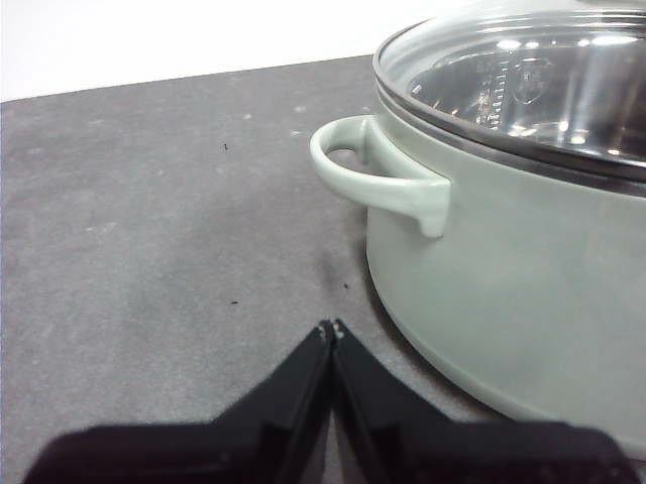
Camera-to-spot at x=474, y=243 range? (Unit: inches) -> 6.4 in
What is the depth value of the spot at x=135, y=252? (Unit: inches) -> 13.6 in
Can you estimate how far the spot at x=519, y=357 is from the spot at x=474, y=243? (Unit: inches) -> 1.9 in
